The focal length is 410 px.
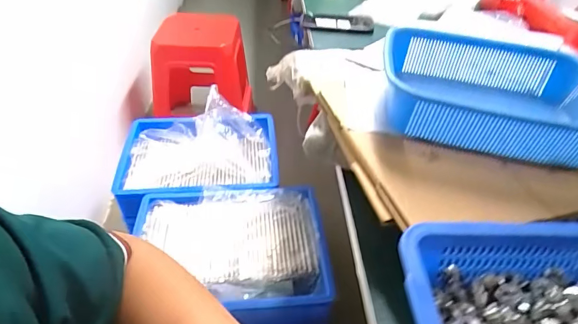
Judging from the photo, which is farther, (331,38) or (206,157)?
(206,157)

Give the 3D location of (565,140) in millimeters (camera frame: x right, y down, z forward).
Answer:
(313, -25, 474)

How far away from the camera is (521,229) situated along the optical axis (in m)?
0.379

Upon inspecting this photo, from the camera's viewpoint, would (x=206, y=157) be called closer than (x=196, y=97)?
Yes

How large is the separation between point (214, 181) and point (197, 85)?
1060 mm

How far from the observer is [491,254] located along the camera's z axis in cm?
39.1

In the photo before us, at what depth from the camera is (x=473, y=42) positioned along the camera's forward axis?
594 millimetres

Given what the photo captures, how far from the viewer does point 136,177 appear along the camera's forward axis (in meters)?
1.099

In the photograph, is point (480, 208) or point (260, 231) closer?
point (480, 208)

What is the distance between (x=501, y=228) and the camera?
0.380 meters

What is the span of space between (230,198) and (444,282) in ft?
2.122

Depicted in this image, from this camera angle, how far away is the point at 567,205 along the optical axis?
1.511ft

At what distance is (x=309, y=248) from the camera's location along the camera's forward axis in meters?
0.878

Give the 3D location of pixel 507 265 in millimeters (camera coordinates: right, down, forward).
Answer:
(204, 97, 396)

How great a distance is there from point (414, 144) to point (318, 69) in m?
0.386

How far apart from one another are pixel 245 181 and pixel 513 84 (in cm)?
63.1

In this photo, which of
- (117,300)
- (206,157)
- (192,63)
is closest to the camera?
(117,300)

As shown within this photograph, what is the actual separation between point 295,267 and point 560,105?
546 mm

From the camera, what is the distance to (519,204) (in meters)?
0.461

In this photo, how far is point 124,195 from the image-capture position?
100.0 cm

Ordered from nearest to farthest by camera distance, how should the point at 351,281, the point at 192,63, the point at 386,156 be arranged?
the point at 386,156, the point at 351,281, the point at 192,63

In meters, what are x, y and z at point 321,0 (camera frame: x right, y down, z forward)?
(0.087, -0.438, 1.094)

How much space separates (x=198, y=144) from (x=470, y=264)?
84.5cm
